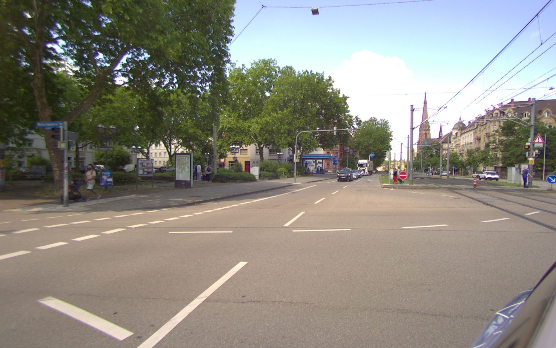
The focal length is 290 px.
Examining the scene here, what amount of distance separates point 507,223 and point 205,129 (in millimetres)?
61050

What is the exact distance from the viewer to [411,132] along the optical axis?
27724 mm

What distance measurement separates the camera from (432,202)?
13133 mm

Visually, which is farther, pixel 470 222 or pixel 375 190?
pixel 375 190

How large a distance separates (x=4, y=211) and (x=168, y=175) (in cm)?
2304

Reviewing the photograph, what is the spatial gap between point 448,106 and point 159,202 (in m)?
26.1

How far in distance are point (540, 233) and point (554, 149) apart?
223 feet

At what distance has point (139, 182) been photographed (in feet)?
75.7

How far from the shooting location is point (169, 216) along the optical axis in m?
9.37

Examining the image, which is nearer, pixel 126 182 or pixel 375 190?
pixel 375 190

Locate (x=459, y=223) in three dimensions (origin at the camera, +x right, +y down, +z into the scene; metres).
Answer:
(5.20, 1.43, 8.07)

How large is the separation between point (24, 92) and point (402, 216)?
27.0 m

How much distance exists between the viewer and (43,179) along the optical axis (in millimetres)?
23449

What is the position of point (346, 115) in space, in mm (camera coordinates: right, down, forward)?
(13652, -10048, 54282)

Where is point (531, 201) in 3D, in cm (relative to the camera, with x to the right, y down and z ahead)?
(1203, 140, 1346)

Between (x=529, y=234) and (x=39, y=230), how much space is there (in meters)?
11.6

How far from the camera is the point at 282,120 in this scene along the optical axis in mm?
49220

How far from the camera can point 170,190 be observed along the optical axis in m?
17.9

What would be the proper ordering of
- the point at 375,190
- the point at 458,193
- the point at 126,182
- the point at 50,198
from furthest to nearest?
the point at 126,182, the point at 375,190, the point at 458,193, the point at 50,198

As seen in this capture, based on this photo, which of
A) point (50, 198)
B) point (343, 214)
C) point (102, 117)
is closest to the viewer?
point (343, 214)

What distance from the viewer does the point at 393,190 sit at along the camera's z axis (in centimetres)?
2061

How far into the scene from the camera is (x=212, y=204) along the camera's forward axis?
43.4ft

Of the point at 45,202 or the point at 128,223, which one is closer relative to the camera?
the point at 128,223
